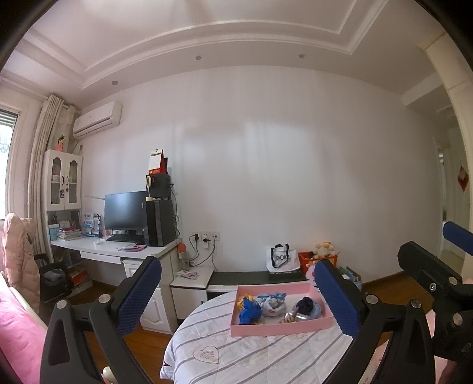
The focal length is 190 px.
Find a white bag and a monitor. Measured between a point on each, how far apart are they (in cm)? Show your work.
White bag: pixel (281, 258), depth ≈ 159.2 cm
Monitor: pixel (125, 212), depth ≈ 165.1 cm
Gap across the image ≈ 158.8 cm
Depth gap = 165.1 − 159.2 = 5.9 cm
Distance = √(gap across the image² + depth gap²) = √(158.8² + 5.9²) = 158.9 cm
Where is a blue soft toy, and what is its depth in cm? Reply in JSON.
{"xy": [250, 314], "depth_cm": 48.8}
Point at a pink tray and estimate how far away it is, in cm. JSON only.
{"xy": [301, 289], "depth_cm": 65.2}
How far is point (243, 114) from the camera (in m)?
1.682
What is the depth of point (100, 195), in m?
1.837
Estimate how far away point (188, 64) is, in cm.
163.6
